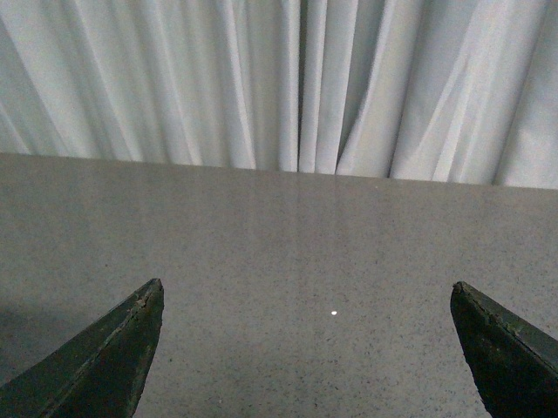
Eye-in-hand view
Range to pixel (438, 71)?
[A] 0.52 m
[B] 0.13 m
[C] 1.05 m
[D] 0.26 m
[A]
What's the distance to pixel (176, 73) from the camera position?
[A] 0.08 m
[B] 0.64 m
[C] 0.31 m
[D] 0.15 m
[B]
Quick one: depth of pixel (175, 81)?
[A] 0.65 m
[B] 3.02 m
[C] 1.40 m
[D] 0.30 m
[A]
How far away does pixel (303, 77) sit from the point where this was shot?
[A] 1.07 m
[B] 0.59 m
[C] 3.47 m
[D] 1.92 m
[B]
Quick one: pixel (534, 236) nearer the lens than pixel (18, 75)?
[A] No
[B] Yes
[B]
Can you estimate how far pixel (486, 137) is from pixel (534, 236)?
[A] 0.14 m
[B] 0.19 m
[C] 0.10 m
[B]
depth of pixel (486, 137)
[A] 0.60 m
[B] 1.02 m
[A]
